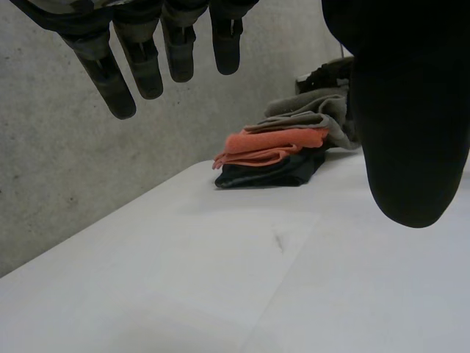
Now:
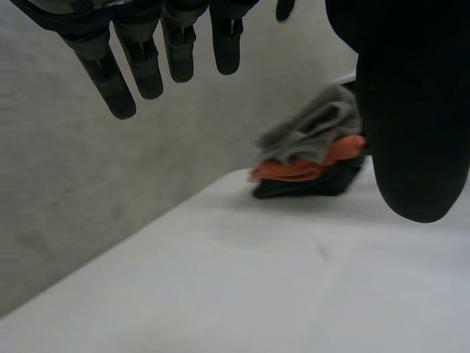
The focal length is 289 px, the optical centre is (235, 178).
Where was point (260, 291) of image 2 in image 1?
[215, 279]
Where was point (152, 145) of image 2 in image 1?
[112, 132]
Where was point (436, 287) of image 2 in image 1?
[387, 271]
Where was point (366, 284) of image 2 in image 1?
[321, 269]
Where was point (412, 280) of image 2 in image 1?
[365, 264]
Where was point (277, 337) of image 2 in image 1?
[228, 325]
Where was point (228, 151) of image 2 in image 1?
[194, 142]
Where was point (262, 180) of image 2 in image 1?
[226, 169]
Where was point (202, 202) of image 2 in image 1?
[165, 193]
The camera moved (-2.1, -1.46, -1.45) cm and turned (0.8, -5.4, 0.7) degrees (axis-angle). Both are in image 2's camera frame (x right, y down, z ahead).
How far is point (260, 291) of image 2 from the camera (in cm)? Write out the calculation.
In image 1: (215, 279)
Lens distortion: small
Corrected for the turn = (215, 279) rotated by (-0.8, 5.4, -0.7) degrees = (244, 283)
Parallax in x = 244 − 260 = -16 px
Pixels from centre = 244 − 235 = 9 px
Depth = (focal length × move right − pixels from centre × move ahead) ÷ parallax = (289 × (-2.1) − 9 × (-1.45)) ÷ (-16) = (-606.9 − (-13.05)) ÷ (-16) = -593.85 ÷ (-16) = 37.1 cm
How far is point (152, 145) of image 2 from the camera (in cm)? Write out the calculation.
In image 1: (112, 132)
Lens distortion: small
Corrected for the turn = (112, 132) rotated by (-0.8, 5.4, -0.7) degrees = (143, 139)
Parallax in x = 143 − 152 = -9 px, too small to triangulate
Depth by eye ≈ 79.5 cm
